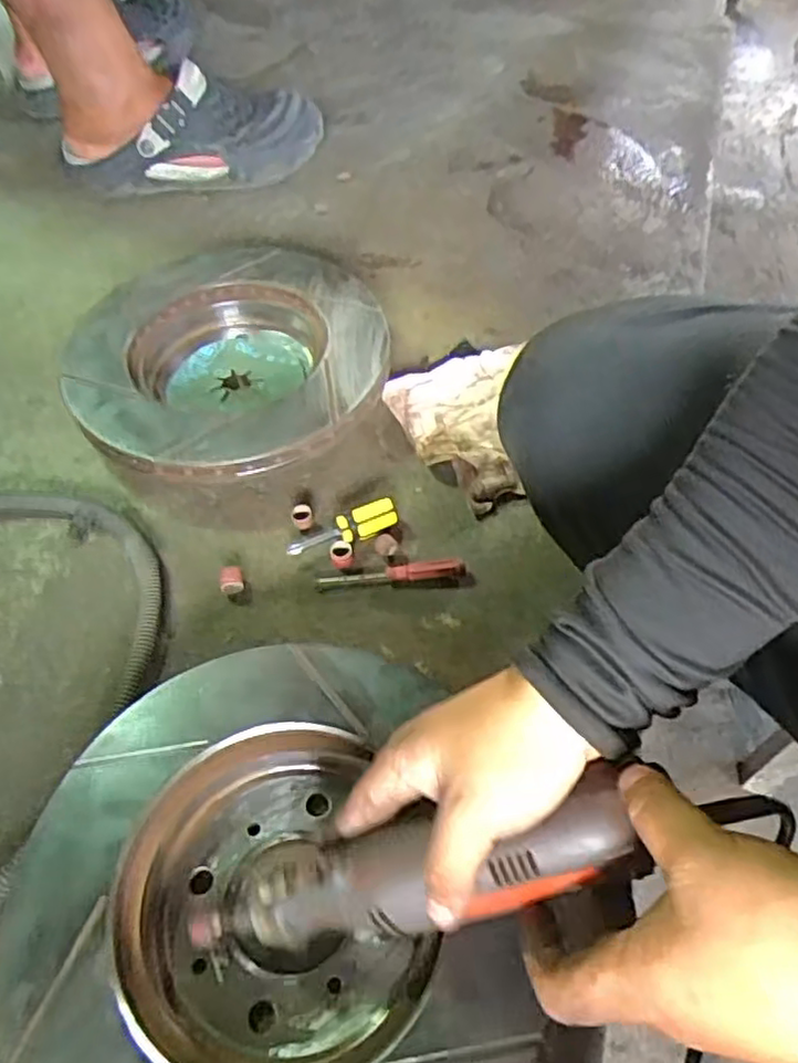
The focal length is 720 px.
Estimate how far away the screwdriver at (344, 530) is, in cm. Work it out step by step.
Opposite edges: (286, 552), (397, 511)
Real size across the view ≈ 8.3 cm
Size in the image = √((397 − 286)² + (552 − 511)²) = 118 px
Distance = focal length × real size / size in the image = 720 × 8.3 / 118 = 50.6 cm
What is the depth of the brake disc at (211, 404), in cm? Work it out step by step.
Opposite edges: (60, 372), (389, 372)
Real size across the view ≈ 26.5 cm
Size in the image = 389 − 60 = 329 px
Distance = focal length × real size / size in the image = 720 × 26.5 / 329 = 58.0 cm
